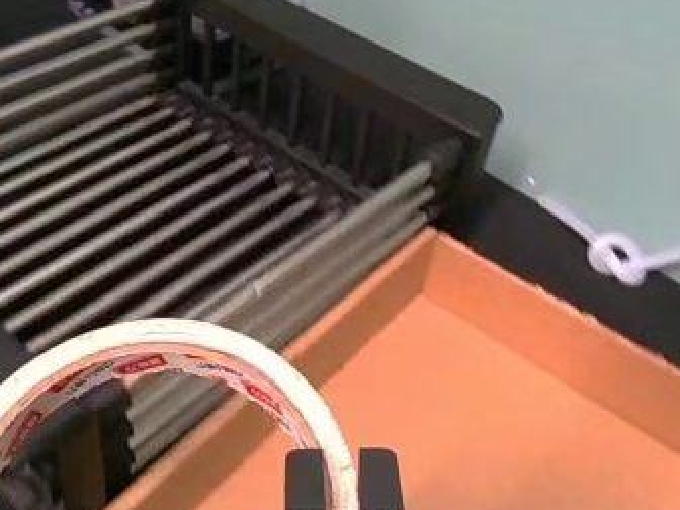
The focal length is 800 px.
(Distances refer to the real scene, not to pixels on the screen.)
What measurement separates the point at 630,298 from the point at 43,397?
0.312 meters

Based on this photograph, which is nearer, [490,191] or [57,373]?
[57,373]

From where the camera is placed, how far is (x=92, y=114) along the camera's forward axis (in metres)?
0.448

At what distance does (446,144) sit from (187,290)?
0.439 ft

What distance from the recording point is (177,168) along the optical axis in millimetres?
438

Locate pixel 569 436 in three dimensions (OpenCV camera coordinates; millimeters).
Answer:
(96, 76, 341)

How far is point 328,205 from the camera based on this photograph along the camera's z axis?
1.385ft

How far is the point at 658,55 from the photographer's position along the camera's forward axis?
375 mm

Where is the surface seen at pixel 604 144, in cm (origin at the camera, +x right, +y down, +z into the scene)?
(13.7, -5.8, 41.7)

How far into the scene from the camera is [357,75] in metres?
0.378

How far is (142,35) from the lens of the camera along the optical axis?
0.438 m

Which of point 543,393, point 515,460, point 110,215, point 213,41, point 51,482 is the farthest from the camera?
point 213,41

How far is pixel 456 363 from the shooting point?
362mm

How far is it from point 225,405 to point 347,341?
0.240 feet

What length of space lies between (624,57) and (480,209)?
112 mm

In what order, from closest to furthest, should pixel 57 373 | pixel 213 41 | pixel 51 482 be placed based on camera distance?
pixel 57 373, pixel 51 482, pixel 213 41

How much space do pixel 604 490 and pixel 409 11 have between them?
284mm

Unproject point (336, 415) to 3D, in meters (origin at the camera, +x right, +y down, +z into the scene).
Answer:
(-0.002, 0.067, 0.333)

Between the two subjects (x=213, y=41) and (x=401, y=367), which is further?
(x=213, y=41)

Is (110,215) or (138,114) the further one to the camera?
(138,114)

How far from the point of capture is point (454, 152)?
34.8 centimetres

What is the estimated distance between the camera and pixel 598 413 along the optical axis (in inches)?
13.86

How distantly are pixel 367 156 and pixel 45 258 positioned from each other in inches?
6.52
